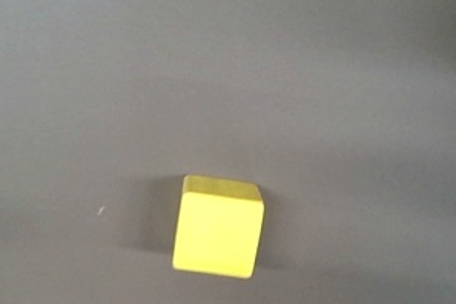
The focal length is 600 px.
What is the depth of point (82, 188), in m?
0.407
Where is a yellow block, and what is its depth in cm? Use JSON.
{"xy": [218, 226], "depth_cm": 36.2}
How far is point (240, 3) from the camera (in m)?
0.379
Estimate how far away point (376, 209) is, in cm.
41.2
